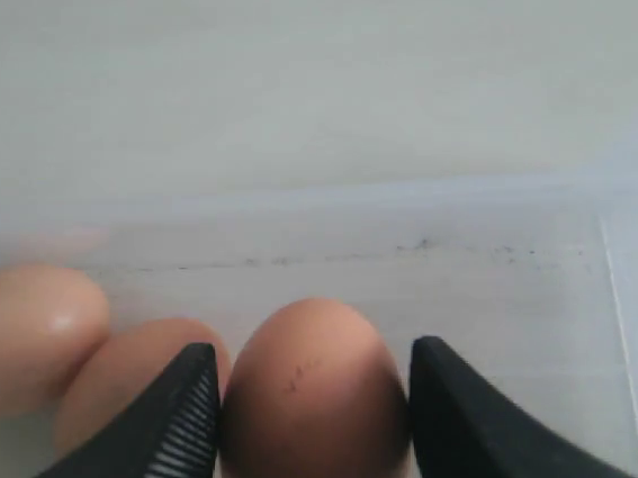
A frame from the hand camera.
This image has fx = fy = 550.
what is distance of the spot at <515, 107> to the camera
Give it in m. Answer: 0.205 m
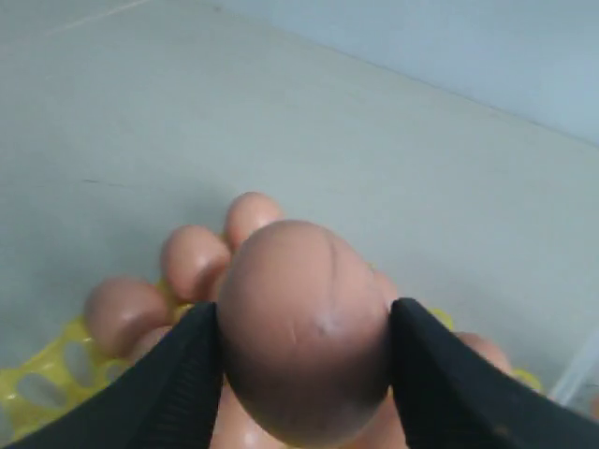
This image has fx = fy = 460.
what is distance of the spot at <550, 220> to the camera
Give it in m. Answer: 0.369 m
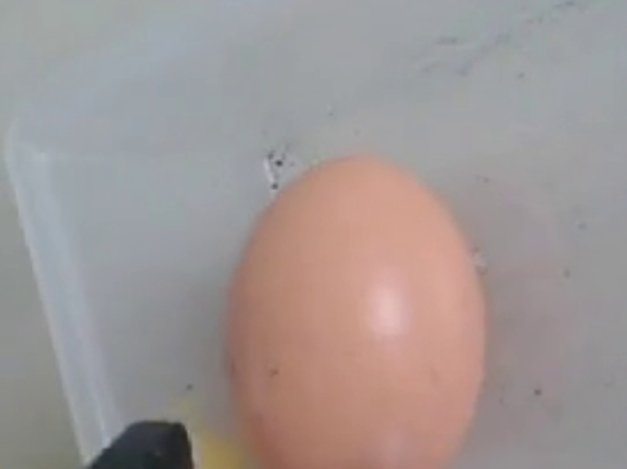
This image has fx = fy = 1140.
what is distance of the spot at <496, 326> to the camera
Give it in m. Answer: 0.205 m
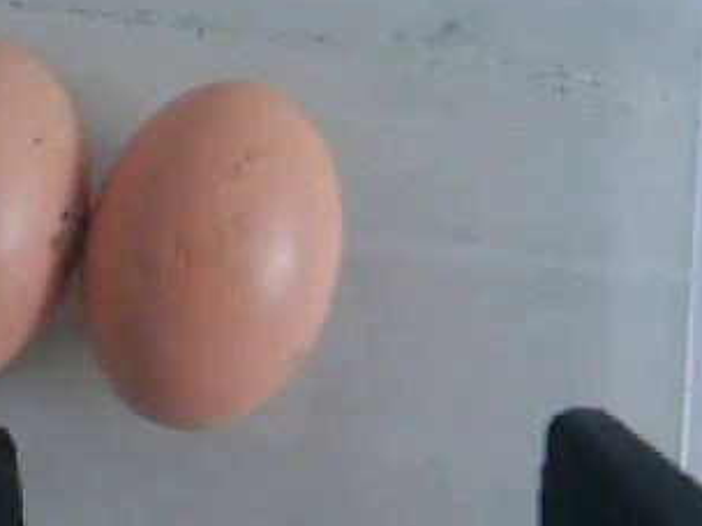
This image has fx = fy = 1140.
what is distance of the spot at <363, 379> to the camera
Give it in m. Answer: 0.225 m
